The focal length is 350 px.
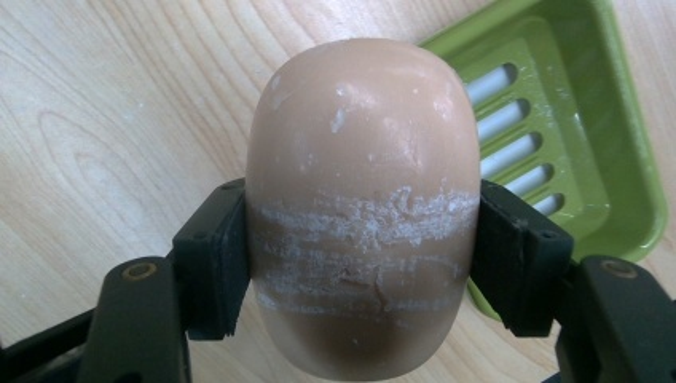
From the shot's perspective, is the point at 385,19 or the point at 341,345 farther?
the point at 385,19

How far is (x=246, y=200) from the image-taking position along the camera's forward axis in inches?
3.46

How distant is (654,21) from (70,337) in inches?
9.65

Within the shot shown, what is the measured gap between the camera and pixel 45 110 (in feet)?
0.48

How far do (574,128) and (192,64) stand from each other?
0.576 feet

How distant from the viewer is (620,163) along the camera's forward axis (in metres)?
0.15

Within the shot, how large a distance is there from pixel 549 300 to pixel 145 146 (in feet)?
0.52

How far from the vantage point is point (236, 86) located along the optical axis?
0.494 ft

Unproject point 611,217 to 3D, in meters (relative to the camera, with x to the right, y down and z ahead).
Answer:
(0.134, 0.012, 0.168)

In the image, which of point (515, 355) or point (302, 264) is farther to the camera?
point (515, 355)

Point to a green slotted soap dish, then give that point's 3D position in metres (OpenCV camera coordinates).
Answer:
(574, 136), at (0.113, -0.026, 0.162)

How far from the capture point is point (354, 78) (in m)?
0.07

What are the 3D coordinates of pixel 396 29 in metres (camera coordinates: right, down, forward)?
(0.026, -0.071, 0.151)

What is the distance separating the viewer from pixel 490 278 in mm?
85

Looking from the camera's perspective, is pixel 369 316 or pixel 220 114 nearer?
pixel 369 316

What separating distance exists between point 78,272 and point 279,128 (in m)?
0.15

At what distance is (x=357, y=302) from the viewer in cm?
8.0

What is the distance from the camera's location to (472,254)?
0.09 m
